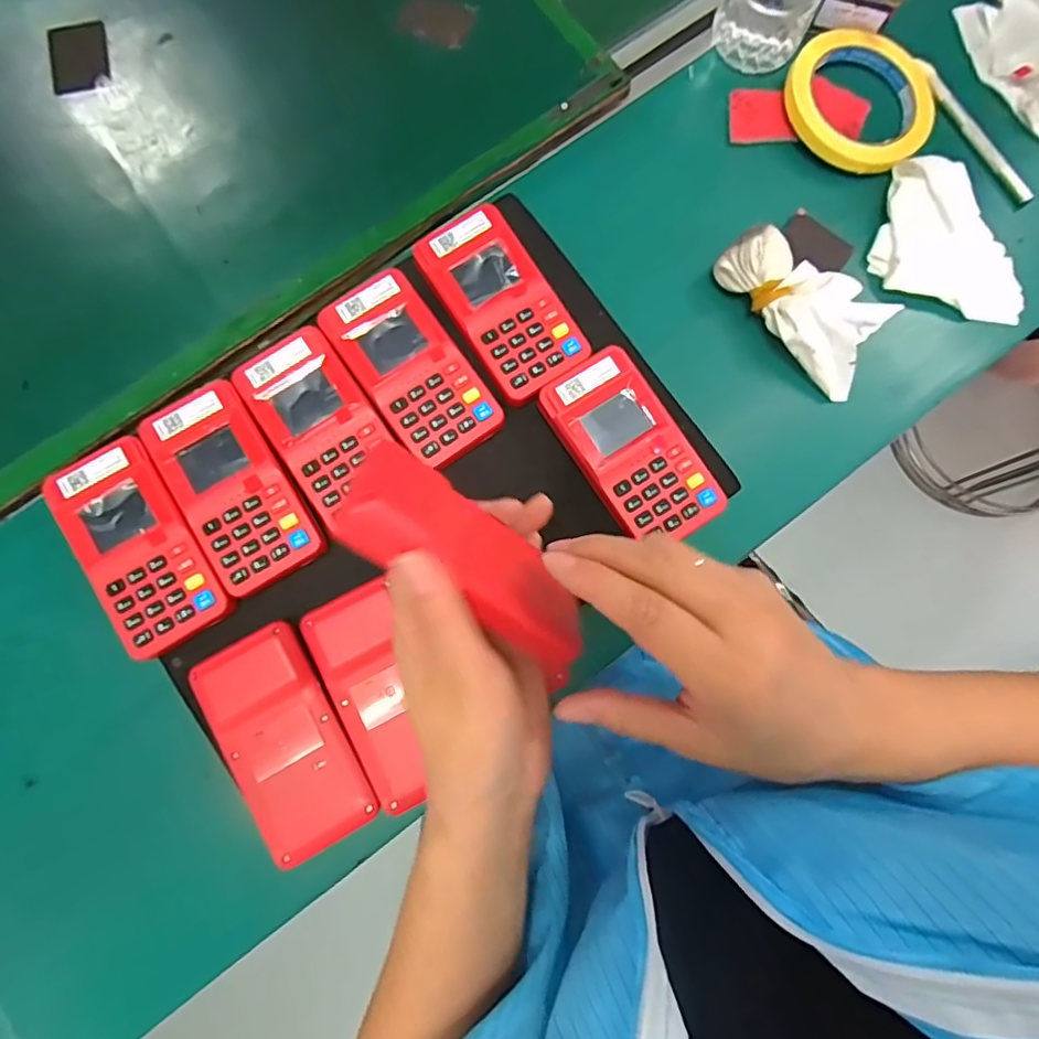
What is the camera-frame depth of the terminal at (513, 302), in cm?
38.4
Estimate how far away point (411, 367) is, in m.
0.37
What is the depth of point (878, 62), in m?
0.40
